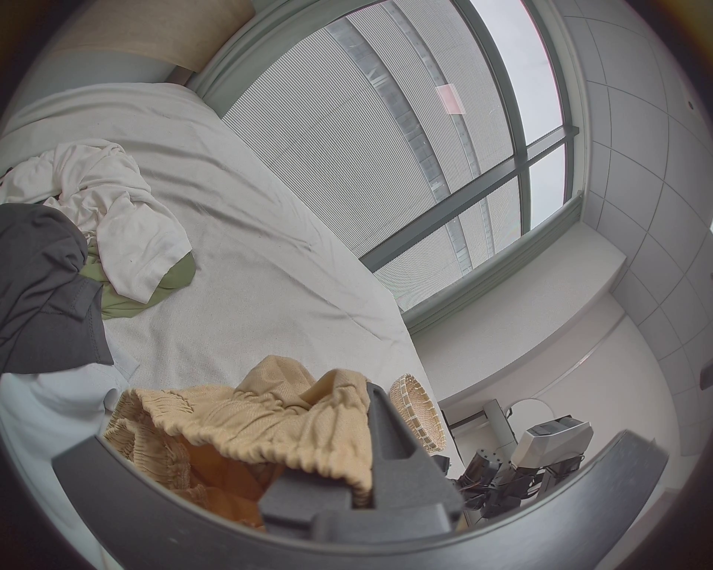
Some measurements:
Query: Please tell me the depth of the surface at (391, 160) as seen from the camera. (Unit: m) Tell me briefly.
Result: In camera coordinates, the surface at (391, 160) has a depth of 1.068 m.
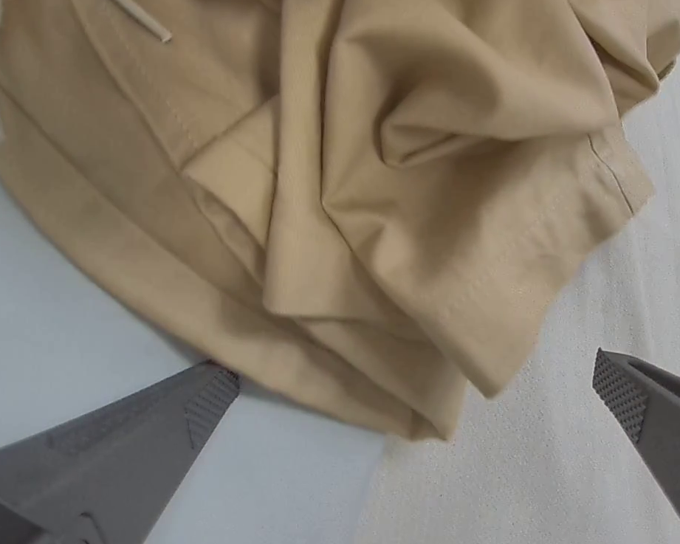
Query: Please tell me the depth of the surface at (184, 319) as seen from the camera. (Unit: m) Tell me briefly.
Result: In camera coordinates, the surface at (184, 319) has a depth of 0.092 m.
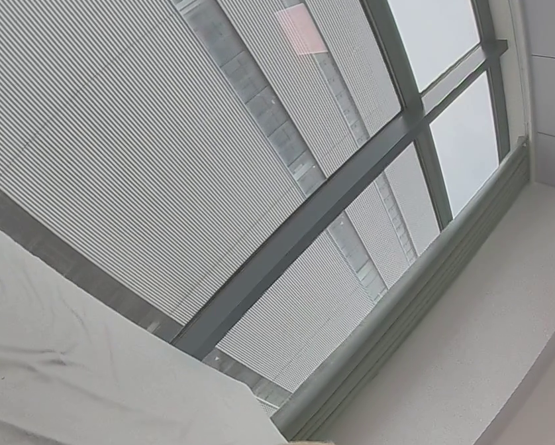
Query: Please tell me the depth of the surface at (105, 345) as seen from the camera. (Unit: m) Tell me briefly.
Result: In camera coordinates, the surface at (105, 345) has a depth of 0.842 m.
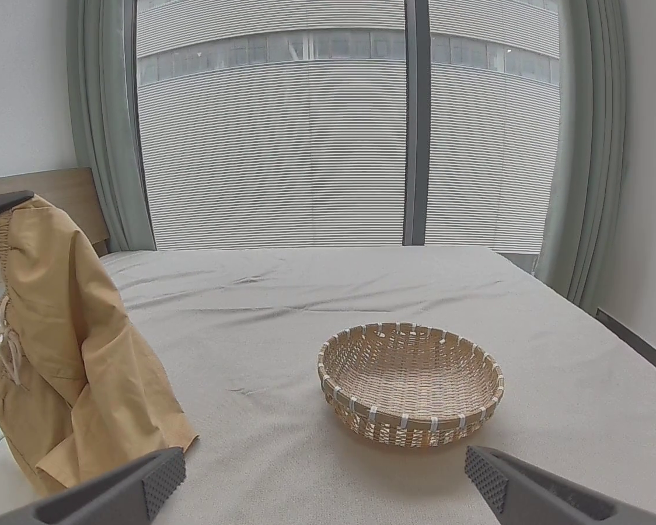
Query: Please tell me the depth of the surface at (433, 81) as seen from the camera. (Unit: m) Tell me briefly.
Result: In camera coordinates, the surface at (433, 81) has a depth of 1.252 m.
